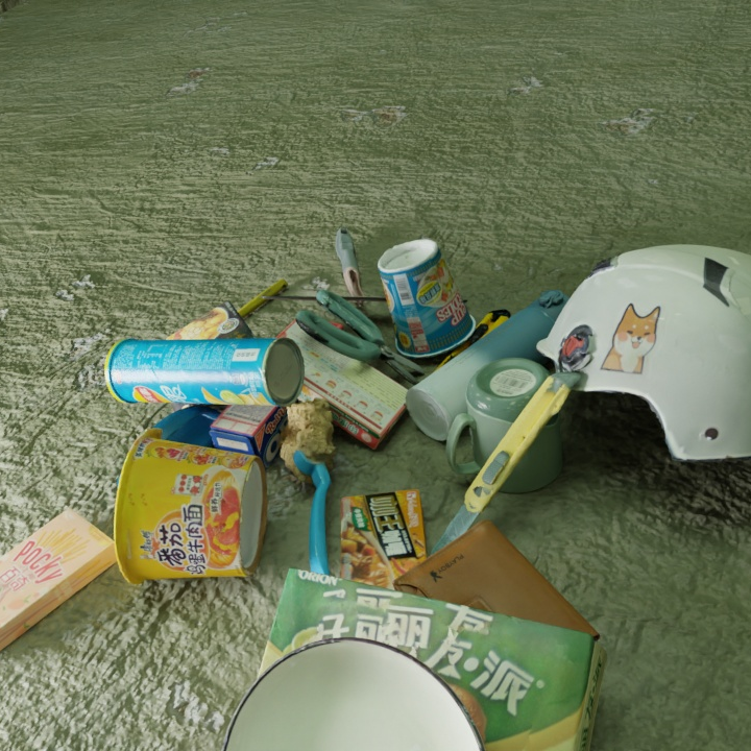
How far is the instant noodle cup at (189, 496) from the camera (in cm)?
87.0
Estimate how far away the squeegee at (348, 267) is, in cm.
125.0
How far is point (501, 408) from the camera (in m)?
0.852
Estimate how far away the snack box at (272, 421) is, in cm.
105.0
